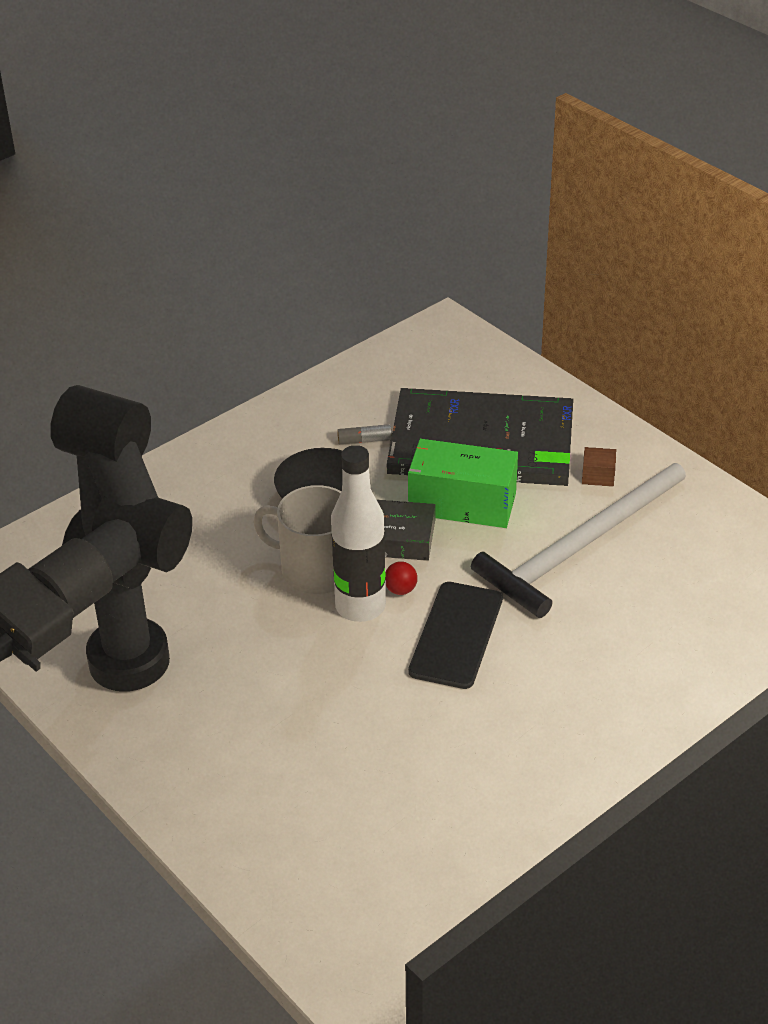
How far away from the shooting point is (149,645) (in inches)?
74.36

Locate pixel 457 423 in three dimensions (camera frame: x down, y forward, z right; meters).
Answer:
(-0.117, 2.205, 0.097)

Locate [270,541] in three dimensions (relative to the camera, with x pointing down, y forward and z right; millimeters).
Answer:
(36, 2025, -137)

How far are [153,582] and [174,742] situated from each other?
0.840 ft

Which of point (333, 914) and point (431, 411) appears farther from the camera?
point (431, 411)

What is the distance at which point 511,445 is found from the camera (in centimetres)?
216.9

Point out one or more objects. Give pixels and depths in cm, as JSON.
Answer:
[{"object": "box", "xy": [408, 529], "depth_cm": 203.5}, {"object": "mug", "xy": [301, 549], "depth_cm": 195.1}]

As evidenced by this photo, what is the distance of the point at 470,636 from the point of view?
75.91 inches

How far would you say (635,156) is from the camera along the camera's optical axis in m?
2.334

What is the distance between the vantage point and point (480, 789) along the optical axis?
5.814ft

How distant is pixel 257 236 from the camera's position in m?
4.172

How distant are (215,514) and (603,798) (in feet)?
2.086

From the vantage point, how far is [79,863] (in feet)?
9.051

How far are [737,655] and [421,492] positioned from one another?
17.09 inches

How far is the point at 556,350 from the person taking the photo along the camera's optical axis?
2.674 meters

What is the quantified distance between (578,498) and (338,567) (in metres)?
0.368
